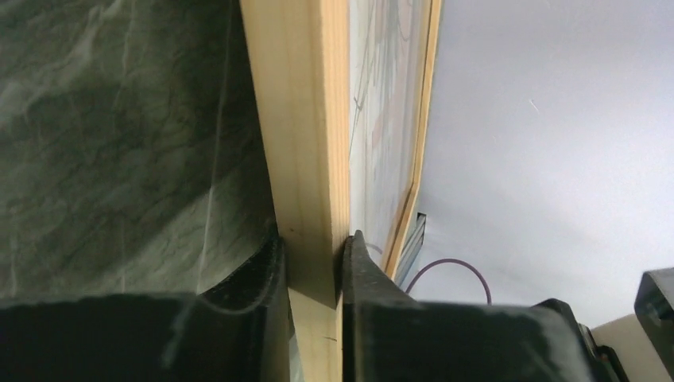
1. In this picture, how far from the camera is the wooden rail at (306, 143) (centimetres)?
Roughly 10.1 centimetres.
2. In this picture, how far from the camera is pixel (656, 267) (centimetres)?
Roughly 50.9 centimetres.
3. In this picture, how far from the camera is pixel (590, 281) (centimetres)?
Roughly 56.8 centimetres.
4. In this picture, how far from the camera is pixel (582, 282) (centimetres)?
Roughly 57.5 centimetres.
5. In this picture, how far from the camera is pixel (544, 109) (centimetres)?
Roughly 49.1 centimetres.
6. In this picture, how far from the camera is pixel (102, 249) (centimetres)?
Roughly 12.4 centimetres.
